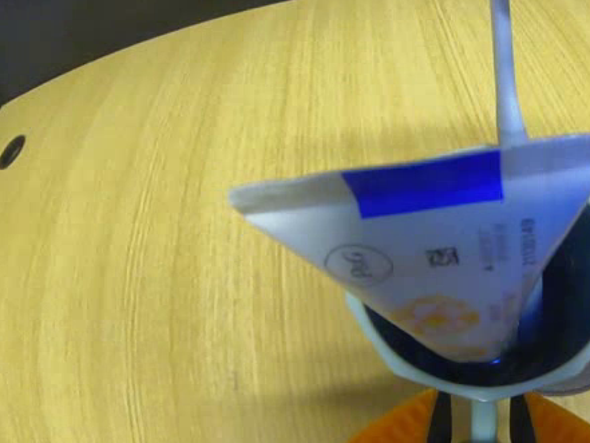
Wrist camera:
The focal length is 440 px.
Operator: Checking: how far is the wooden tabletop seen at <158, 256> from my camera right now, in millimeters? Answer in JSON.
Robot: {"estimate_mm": 348}
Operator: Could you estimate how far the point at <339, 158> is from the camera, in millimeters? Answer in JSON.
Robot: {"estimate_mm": 331}
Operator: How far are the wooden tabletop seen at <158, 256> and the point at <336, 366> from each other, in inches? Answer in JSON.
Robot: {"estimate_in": 7.0}
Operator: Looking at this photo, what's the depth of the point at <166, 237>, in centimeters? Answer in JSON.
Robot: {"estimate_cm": 35.4}
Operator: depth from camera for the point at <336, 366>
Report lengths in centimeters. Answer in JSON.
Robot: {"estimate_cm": 26.1}
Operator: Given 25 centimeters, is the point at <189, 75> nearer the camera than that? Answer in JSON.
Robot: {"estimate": false}
